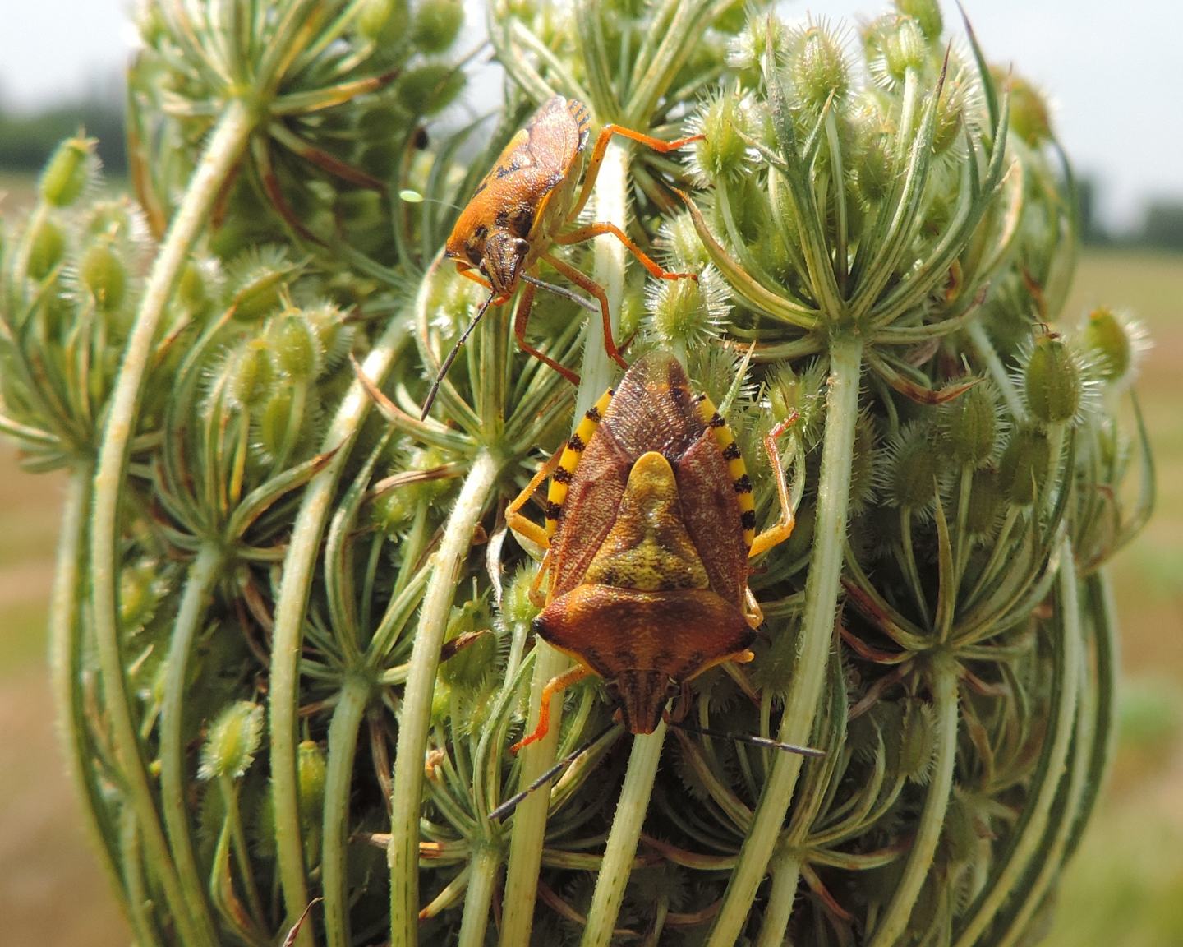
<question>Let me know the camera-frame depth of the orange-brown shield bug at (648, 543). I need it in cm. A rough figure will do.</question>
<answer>6 centimetres.</answer>
